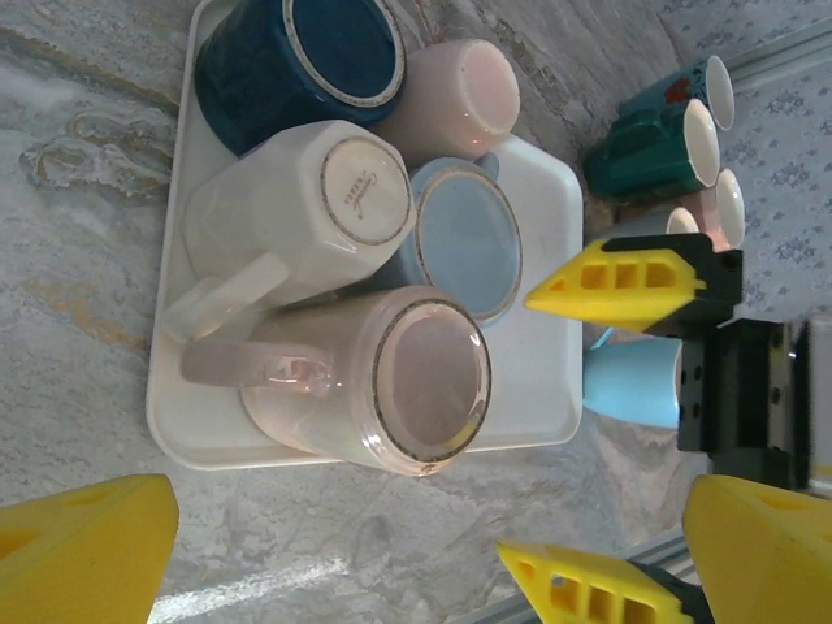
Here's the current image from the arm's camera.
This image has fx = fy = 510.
<question>I need the width of the white mug at (304, 217). Tell me briefly.</question>
<answer>roughly 2.7 inches</answer>
<question>From the camera's point of view, is the light blue mug at (631, 377) or the tray farther away? Tell me briefly.</question>
<answer>The light blue mug is the farther one.</answer>
<question>How far do you reckon the tray at (200, 425) is from the dark blue mug at (284, 64)? Tell me briefly.</question>
<answer>I get 7.2 inches.</answer>
